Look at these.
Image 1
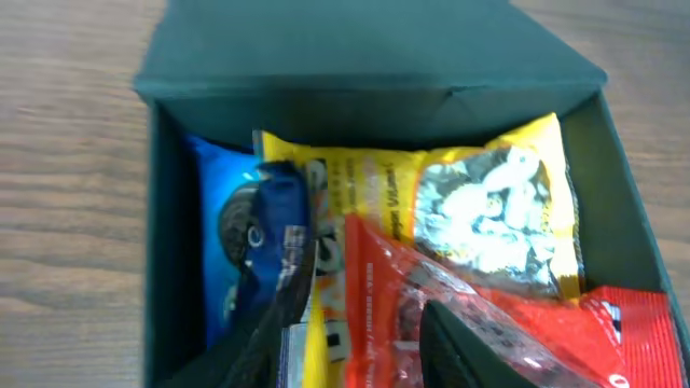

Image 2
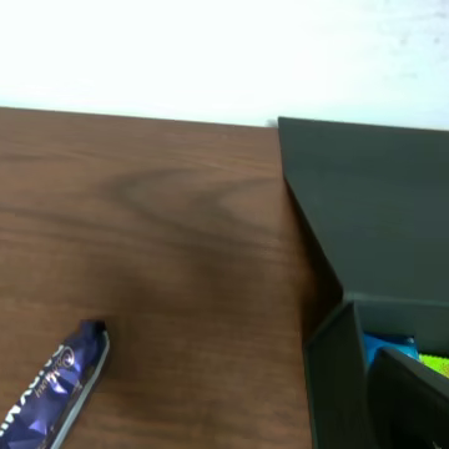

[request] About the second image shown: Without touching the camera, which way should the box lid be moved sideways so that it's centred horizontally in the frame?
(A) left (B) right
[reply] A
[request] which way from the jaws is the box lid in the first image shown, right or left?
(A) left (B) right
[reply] A
